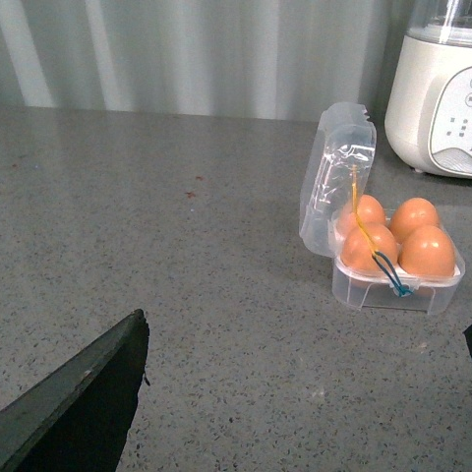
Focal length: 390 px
Input: Which direction on screen, down or up, brings the egg seen at column 427, row 251 to the box seen at column 344, row 147?
Output: up
Input: is the egg seen at column 427, row 251 on the left or right of the robot's hand in this shot?
Output: right
Input: Tell me if the box seen at column 344, row 147 is on the left or right side of the fingertips as seen in the image.
Output: right
Input: If the gripper moves 100mm straight forward, do its fingertips overshoot the position level with the box seen at column 344, row 147? True or false?
Output: false
